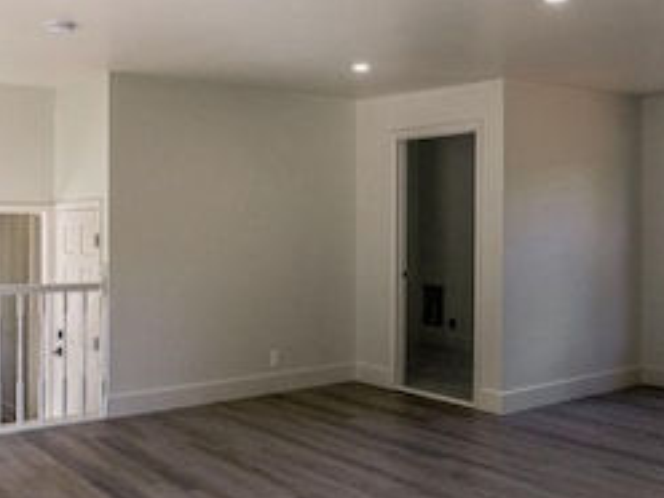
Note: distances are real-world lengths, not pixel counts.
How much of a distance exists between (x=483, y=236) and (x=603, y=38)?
1874mm

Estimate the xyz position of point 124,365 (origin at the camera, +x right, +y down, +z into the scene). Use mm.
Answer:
(-1546, 854, 5786)

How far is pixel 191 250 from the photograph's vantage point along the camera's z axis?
613 cm

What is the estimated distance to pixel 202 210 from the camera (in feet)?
20.3

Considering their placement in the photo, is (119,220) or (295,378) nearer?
(119,220)

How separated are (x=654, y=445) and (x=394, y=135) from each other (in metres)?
3.14

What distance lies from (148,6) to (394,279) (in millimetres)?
3630

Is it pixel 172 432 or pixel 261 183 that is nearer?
pixel 172 432

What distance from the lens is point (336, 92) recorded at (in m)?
6.76

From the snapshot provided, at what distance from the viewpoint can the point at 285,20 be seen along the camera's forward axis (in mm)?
4324

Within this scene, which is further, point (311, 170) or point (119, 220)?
point (311, 170)

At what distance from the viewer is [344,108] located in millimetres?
7128

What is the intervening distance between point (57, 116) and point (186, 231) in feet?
5.29

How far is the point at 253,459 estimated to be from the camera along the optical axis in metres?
4.87

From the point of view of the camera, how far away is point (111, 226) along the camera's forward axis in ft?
18.7

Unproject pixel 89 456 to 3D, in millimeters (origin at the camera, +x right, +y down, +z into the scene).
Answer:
(-1504, 1273, 4826)

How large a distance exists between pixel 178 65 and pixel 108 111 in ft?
2.13

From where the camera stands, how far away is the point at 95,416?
5.70m

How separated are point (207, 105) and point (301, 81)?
30.2 inches

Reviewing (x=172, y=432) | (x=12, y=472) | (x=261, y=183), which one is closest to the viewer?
(x=12, y=472)

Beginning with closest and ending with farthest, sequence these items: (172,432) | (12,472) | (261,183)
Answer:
(12,472) < (172,432) < (261,183)

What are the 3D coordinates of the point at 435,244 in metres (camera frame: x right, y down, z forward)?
(1.20, -0.06, 9.61)

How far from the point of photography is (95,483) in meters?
4.35
